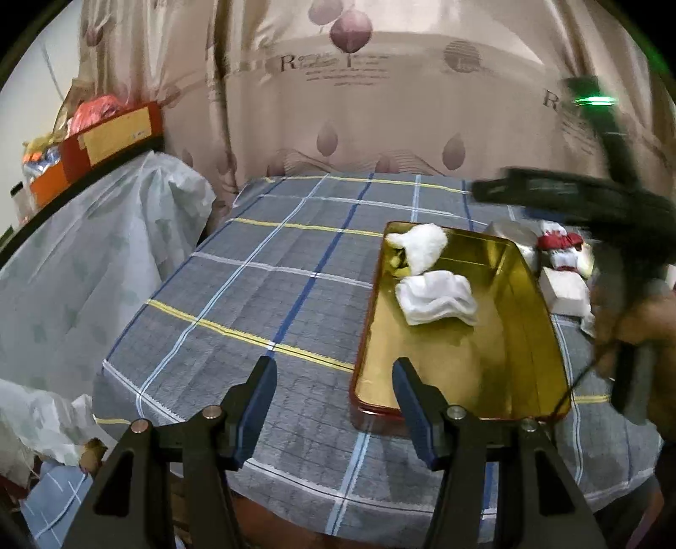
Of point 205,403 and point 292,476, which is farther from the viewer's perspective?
point 205,403

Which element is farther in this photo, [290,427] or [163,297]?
[163,297]

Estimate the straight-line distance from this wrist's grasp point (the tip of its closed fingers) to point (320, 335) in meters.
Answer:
0.12

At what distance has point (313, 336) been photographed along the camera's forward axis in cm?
25.0

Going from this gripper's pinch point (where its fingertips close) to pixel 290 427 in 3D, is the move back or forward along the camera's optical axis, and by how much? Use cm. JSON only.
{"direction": "forward", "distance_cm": 5.2}

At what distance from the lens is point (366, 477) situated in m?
0.15

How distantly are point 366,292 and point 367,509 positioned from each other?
22.1 centimetres

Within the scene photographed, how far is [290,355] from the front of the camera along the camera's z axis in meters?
0.23

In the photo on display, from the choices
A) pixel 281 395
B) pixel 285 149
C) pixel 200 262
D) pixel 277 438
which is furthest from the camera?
pixel 285 149

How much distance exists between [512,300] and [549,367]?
0.11m

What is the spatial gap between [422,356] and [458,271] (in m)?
0.14

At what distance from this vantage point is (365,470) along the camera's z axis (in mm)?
155

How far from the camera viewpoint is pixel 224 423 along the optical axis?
70 mm

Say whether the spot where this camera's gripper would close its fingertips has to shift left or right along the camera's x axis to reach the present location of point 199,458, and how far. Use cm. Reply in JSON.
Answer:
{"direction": "left", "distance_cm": 3.6}

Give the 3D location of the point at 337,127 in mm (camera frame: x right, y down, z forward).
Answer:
(10, -371, 505)

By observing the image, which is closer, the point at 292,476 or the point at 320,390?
the point at 292,476

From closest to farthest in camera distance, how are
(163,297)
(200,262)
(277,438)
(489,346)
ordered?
1. (277,438)
2. (489,346)
3. (163,297)
4. (200,262)

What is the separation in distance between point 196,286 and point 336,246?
20.1 centimetres

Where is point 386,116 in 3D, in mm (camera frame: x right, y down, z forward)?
(114, -376, 457)

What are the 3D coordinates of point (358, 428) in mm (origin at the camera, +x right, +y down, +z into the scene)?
(19, 106, 180)

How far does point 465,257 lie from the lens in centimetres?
31.3

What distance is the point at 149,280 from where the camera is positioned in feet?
1.99

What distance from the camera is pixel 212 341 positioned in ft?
0.81

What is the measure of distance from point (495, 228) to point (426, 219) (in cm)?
12.3

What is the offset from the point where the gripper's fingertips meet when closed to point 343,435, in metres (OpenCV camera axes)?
(0.008, 0.075, 0.047)

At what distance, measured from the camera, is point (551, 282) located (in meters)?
0.25

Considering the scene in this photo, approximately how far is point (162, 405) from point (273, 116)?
0.61 metres
